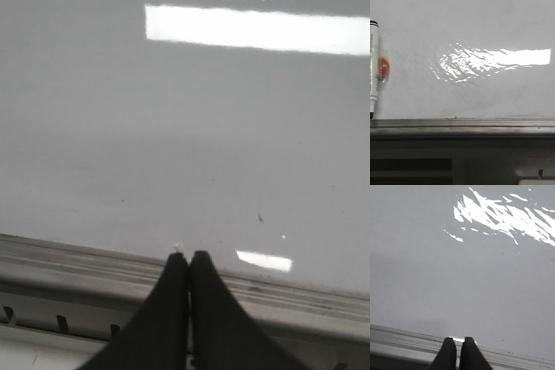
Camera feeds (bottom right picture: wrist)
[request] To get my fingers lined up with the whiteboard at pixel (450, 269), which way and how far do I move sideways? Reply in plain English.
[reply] Relative to the jaws, the side-to-side position of the whiteboard at pixel (450, 269) is 0.6 cm to the left.
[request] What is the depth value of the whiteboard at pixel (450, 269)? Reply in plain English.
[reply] The whiteboard at pixel (450, 269) has a depth from the camera of 18.1 cm.
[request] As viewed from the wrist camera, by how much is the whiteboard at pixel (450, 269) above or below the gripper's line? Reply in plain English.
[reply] The vertical component of the whiteboard at pixel (450, 269)'s offset from the gripper axis, in the wrist image, is 2.2 cm up.
